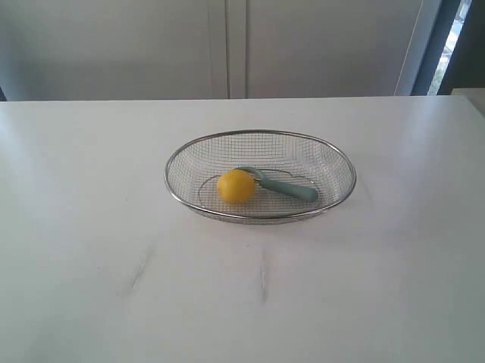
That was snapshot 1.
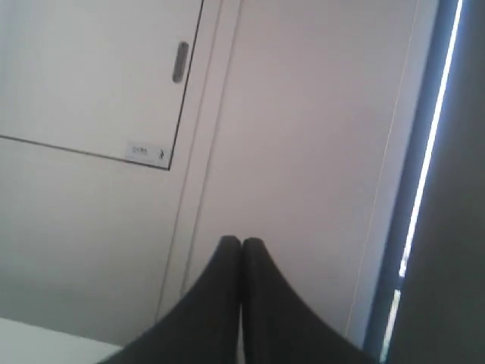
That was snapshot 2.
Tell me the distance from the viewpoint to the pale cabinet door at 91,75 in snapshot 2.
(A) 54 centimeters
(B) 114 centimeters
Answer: B
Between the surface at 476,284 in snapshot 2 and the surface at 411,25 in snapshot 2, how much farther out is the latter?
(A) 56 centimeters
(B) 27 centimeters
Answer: B
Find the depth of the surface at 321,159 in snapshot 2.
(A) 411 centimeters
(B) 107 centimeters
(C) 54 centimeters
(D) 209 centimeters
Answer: B
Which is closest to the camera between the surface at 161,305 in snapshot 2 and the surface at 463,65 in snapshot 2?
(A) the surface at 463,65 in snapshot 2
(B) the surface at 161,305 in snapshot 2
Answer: A
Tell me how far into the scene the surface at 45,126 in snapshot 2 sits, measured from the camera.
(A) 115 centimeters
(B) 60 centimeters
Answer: A
